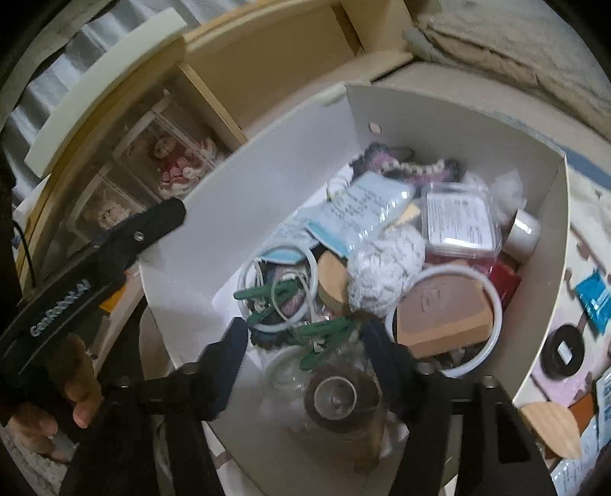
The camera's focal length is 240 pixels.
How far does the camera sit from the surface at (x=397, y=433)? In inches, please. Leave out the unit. 4.6
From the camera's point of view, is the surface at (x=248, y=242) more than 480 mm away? no
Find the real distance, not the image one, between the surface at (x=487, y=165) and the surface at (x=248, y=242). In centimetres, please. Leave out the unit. 24.9
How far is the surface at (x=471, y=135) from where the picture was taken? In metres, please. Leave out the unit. 0.144
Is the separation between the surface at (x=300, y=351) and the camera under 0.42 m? yes
